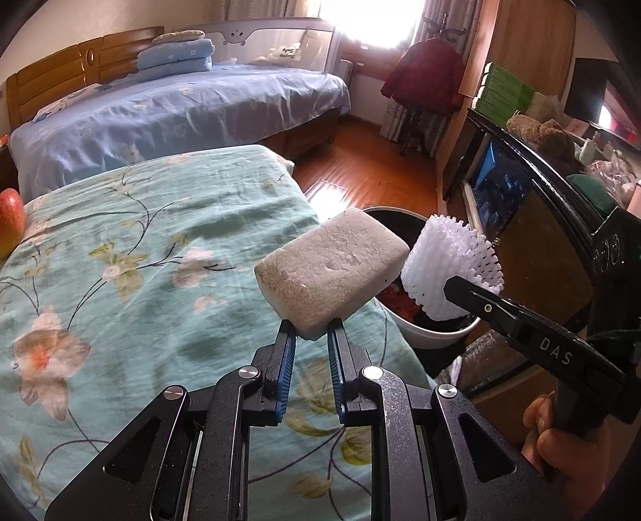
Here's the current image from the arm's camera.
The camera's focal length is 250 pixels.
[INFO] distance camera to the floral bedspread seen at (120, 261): 18.2 cm.
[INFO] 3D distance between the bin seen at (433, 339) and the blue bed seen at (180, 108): 67.9 cm.
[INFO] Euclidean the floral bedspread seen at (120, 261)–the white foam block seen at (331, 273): 19.5 cm.
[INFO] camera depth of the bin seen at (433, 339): 20.4 cm.
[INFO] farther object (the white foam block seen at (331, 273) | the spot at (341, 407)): The white foam block seen at (331, 273).
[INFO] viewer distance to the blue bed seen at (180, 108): 46.5 cm.
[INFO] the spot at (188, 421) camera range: 6.0 cm.
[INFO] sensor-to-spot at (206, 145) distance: 58.0 cm.
